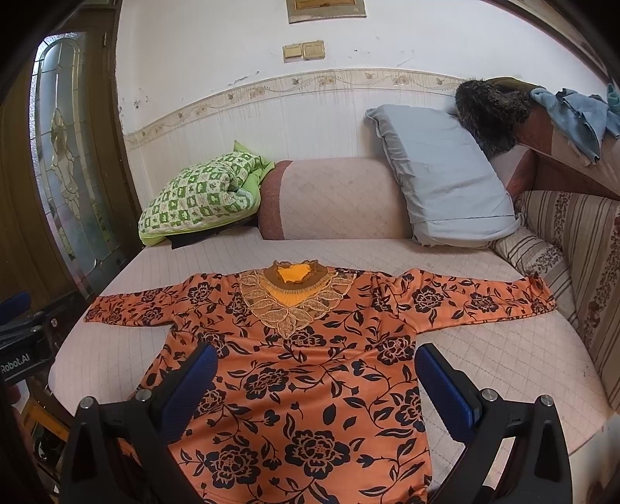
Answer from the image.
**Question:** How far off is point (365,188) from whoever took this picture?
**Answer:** 28 in

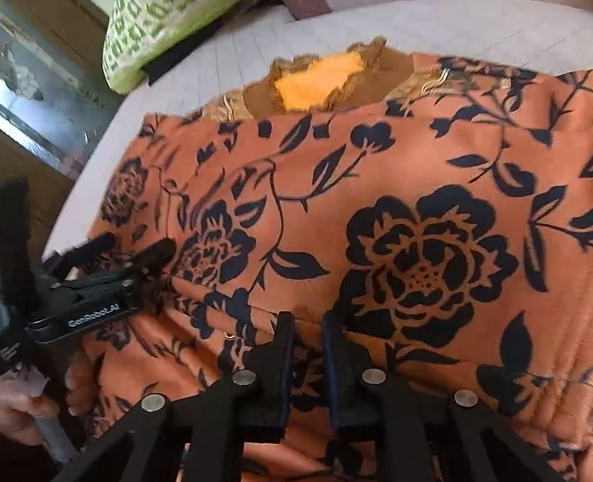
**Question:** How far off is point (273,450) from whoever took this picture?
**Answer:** 4 in

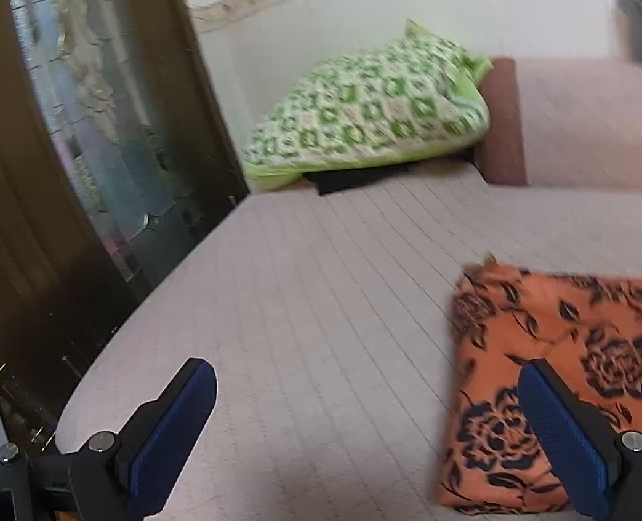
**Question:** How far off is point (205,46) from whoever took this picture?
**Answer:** 43 in

